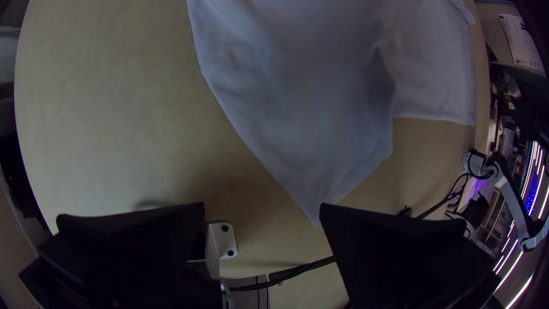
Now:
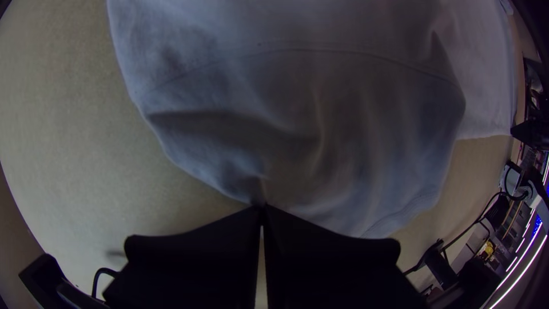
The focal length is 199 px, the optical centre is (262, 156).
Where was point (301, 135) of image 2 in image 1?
[298, 102]
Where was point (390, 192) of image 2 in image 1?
[355, 148]
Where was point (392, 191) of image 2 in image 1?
[356, 147]
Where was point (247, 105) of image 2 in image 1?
[271, 84]
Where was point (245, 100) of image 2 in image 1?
[270, 81]
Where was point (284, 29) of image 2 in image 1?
[291, 46]
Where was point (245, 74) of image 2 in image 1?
[271, 67]
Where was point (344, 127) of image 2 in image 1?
[321, 100]
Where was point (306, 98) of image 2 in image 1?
[301, 83]
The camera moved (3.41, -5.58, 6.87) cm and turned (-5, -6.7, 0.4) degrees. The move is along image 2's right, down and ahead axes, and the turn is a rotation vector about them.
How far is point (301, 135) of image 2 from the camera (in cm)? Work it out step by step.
In image 1: (298, 102)
Lens distortion: small
With the camera's turn undone = (298, 102) rotated by (5, 6.7, -0.4) degrees = (324, 81)
Shift in y = 81 - 135 = -54 px
Pixels from centre = 81 - 156 = -75 px
Depth = (focal length * move down - pixels from centre * move ahead) / shift = (199 * (-5.58) - (-75) * 6.87) / (-54) = (-1110.42 - (-515.25)) / (-54) = -595.17 / (-54) = 11.0 cm
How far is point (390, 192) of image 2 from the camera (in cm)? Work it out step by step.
In image 1: (355, 148)
Lens distortion: too large to triangulate
Depth ≈ 12.7 cm
